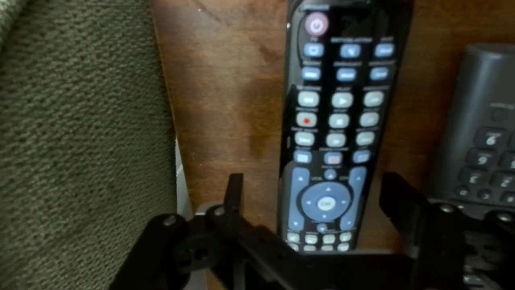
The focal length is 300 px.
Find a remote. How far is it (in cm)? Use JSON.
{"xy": [347, 34], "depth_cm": 11.4}
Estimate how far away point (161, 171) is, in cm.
18.9
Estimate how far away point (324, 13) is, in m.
0.11
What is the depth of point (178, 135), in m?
0.18
